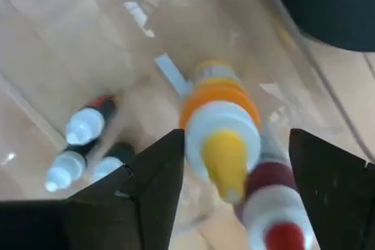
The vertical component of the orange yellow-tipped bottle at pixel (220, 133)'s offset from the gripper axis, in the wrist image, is 11 millimeters up.
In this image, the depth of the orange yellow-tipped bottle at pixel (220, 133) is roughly 95 millimeters.
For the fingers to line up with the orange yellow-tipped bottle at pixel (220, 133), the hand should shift 9 millimeters left.
